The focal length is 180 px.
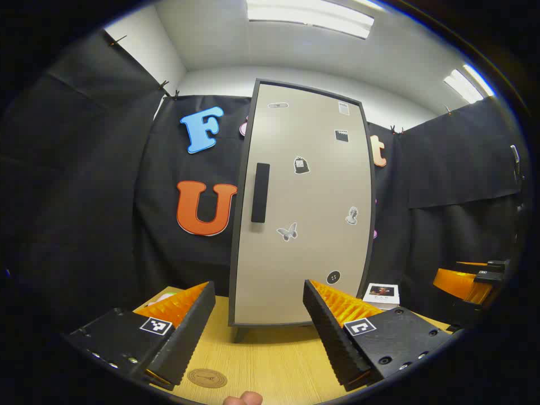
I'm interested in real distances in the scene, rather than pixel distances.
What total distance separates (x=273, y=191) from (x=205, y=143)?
27.85 inches

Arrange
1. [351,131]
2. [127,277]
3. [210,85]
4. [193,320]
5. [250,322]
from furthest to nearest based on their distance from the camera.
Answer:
[210,85] → [127,277] → [351,131] → [250,322] → [193,320]

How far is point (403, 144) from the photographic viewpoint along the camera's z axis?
3.464 ft

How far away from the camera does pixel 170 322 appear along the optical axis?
69mm

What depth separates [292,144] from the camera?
470 mm

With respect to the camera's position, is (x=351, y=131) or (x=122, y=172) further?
(x=122, y=172)

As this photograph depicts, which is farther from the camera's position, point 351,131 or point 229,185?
point 229,185

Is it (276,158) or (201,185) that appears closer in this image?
(276,158)

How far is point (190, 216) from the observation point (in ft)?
2.802

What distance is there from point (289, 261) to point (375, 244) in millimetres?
840

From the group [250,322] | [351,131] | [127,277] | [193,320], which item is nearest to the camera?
[193,320]

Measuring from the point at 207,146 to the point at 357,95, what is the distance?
4.764 feet

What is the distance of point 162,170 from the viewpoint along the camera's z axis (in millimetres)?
850

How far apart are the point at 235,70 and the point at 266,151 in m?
1.564

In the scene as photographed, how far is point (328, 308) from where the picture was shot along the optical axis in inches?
3.76

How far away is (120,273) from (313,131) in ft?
3.737

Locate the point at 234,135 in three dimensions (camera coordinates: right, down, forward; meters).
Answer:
(-0.204, -0.443, 0.963)

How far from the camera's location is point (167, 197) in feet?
2.766

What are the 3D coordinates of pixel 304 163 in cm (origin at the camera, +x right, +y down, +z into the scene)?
(9.4, -12.0, 46.9)

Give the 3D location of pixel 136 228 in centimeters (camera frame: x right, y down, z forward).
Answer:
(-72.7, 15.8, 77.8)

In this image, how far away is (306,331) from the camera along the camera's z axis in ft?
1.705

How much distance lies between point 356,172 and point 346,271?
13.21 inches

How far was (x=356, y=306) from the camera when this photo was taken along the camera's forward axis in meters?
0.090
